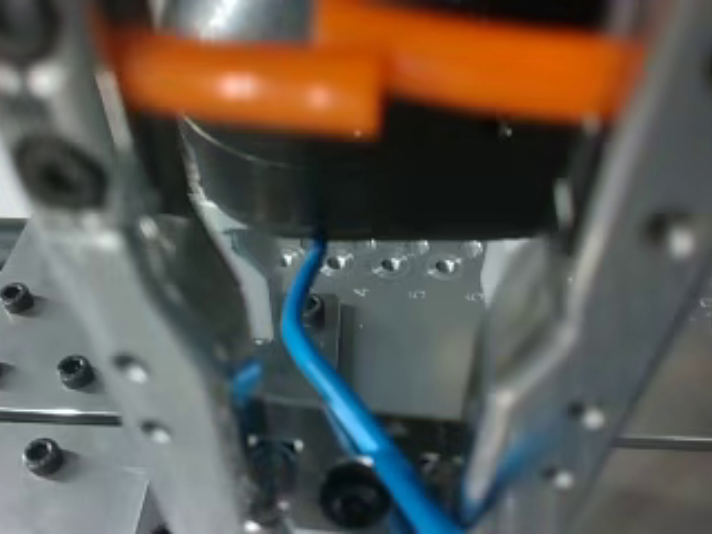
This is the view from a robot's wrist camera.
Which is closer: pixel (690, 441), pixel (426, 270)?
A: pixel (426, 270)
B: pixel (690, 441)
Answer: B
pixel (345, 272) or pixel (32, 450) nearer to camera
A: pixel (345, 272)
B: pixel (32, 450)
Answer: B
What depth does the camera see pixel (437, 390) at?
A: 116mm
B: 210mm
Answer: B
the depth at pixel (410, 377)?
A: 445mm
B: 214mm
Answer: B
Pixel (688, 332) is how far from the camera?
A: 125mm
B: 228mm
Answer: B
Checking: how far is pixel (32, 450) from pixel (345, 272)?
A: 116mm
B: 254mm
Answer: A
